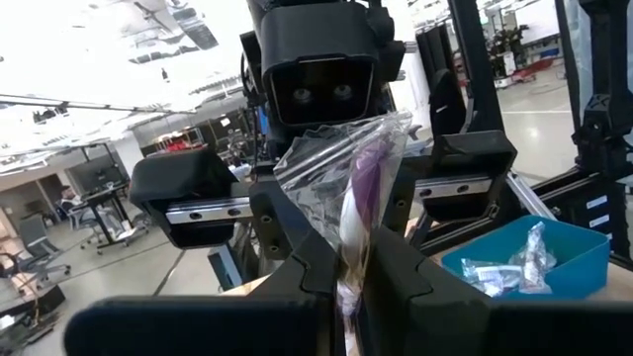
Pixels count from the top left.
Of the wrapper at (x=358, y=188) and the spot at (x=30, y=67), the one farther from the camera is the spot at (x=30, y=67).
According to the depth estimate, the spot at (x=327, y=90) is 146mm from the camera.
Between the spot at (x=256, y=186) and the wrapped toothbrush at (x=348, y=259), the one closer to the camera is the wrapped toothbrush at (x=348, y=259).
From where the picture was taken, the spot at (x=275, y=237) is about 165mm away.
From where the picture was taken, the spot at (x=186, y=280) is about 3156mm away.
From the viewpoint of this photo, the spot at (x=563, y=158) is 2691mm away.
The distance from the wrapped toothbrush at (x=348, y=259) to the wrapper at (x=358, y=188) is 19mm.
